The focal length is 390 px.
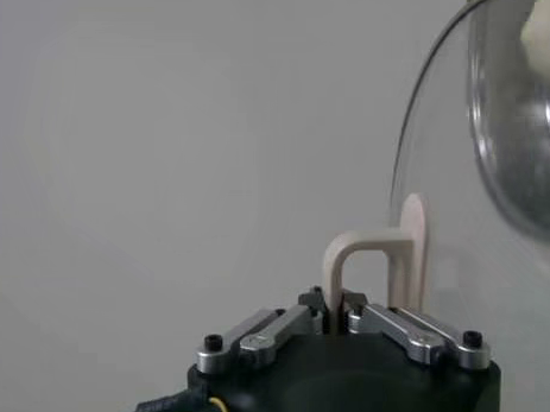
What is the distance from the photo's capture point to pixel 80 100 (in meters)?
0.635

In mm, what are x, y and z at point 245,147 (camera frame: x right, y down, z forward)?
(-43, -86, 585)

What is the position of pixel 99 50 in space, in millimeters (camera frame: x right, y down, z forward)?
(-269, -239, 622)

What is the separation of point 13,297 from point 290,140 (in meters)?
0.534

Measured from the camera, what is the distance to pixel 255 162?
1.914 ft

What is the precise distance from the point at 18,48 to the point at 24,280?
372mm

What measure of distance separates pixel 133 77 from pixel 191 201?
209 mm

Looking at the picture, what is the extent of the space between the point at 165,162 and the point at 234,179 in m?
0.113

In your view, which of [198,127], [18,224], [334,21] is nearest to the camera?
[334,21]

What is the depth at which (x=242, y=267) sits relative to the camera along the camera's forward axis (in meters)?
0.605

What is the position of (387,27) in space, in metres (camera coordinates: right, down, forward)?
(0.156, -0.245, 0.524)

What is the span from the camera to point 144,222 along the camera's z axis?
634 mm

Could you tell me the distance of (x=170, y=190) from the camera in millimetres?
620

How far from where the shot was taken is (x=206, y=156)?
602 mm

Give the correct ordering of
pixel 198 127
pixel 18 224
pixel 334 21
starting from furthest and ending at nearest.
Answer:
1. pixel 18 224
2. pixel 198 127
3. pixel 334 21

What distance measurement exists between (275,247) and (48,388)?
1.541 ft

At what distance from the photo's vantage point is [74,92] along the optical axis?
0.636 metres

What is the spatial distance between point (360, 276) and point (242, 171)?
234 mm

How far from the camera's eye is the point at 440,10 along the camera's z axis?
50.9cm

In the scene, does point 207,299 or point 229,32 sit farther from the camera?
point 207,299

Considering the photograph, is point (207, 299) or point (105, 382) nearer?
point (207, 299)

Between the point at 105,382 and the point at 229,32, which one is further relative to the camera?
the point at 105,382

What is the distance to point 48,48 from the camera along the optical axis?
0.633 m
